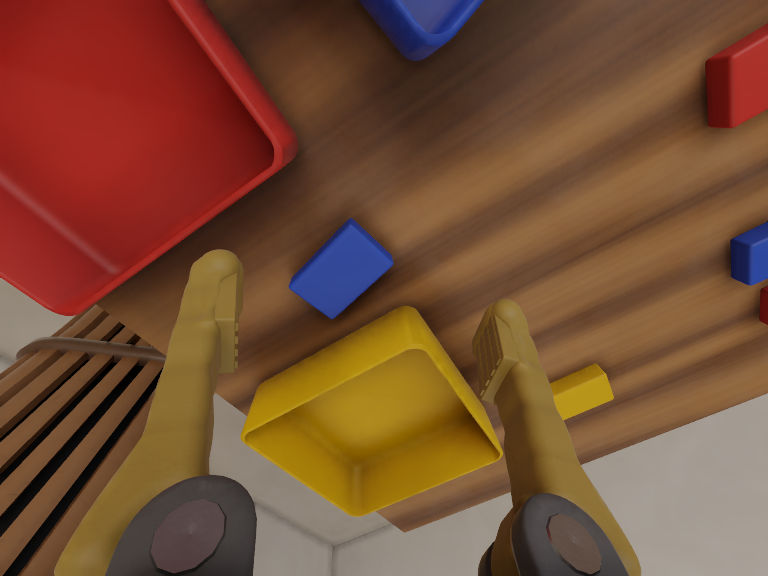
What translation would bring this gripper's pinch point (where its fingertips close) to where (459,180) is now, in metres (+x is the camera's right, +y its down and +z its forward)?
(0.050, -0.068, 0.042)

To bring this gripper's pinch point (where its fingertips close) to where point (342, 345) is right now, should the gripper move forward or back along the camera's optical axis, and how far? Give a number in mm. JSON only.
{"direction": "forward", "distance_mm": 79}

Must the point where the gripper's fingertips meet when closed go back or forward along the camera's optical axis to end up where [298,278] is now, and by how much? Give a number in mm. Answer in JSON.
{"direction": "forward", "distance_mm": 49}

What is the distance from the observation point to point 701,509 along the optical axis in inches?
51.33

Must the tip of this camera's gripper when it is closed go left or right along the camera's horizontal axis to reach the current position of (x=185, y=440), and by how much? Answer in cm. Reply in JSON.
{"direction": "left", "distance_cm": 3.1}

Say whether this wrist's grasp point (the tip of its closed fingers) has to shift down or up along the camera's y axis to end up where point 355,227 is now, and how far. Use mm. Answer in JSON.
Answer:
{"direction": "up", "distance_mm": 40}

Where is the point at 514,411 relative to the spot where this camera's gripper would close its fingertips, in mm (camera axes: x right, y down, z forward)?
(47, 31, -39)

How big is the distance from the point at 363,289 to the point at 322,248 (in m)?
0.035

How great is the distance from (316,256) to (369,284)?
3.6 centimetres

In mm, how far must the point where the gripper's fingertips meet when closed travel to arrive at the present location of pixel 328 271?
57

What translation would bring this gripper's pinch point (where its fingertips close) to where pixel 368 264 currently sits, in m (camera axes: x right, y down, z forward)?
(-0.003, -0.021, 0.048)

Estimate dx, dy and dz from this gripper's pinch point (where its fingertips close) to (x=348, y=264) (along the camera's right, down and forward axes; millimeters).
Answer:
(-14, -20, 47)

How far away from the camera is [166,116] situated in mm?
149

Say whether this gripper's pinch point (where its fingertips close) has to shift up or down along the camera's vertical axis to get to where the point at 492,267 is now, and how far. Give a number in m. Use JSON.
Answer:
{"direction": "up", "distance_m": 0.020}

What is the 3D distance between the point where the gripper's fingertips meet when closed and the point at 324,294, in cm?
6.3

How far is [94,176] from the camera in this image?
0.523ft

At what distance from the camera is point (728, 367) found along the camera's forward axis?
10.84 inches

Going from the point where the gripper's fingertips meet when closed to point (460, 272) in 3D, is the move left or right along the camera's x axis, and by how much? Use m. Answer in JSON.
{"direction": "right", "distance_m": 0.057}

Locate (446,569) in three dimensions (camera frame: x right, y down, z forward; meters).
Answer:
(0.323, 1.453, 1.613)

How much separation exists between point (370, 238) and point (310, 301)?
5.4cm
